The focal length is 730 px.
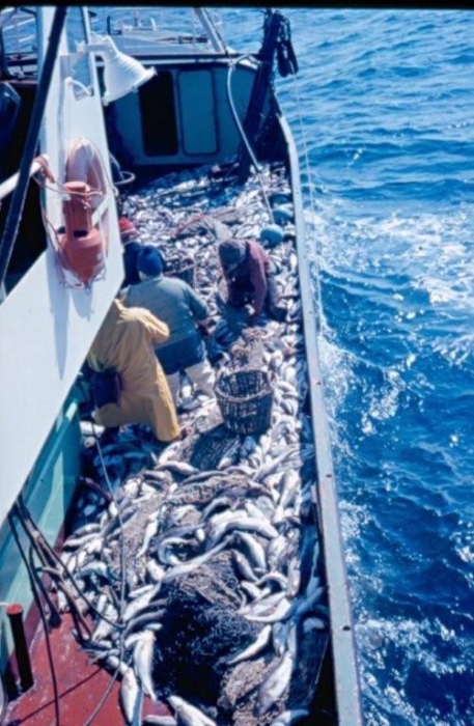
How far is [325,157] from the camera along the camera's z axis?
2295cm

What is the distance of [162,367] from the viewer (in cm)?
930

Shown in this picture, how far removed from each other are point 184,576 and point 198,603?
0.41m

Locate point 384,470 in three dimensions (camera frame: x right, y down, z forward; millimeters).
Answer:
(2177, 1587, 10812)

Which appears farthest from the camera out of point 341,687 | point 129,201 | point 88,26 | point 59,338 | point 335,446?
point 129,201

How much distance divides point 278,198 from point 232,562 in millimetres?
10291

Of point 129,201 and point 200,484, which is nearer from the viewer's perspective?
point 200,484

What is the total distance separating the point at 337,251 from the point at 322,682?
40.0ft

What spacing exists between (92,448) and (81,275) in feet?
10.3

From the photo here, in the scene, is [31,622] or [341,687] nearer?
[341,687]

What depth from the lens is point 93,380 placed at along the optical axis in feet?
27.5

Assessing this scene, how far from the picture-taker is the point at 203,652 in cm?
625

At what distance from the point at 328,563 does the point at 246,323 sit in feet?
18.5

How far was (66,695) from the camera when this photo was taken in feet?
20.6

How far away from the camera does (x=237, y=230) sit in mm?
14664

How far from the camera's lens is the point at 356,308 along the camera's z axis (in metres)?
14.7

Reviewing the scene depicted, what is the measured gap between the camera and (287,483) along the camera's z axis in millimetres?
8039

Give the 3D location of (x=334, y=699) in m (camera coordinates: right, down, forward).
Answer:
(0.73, 2.53, 5.50)

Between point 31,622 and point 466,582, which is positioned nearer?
point 31,622

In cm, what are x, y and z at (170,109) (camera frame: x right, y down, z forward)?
(-163, -622, 1795)

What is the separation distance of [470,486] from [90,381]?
17.9ft

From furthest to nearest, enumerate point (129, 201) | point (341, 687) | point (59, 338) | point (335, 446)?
point (129, 201) → point (335, 446) → point (59, 338) → point (341, 687)

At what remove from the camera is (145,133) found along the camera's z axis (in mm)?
18266
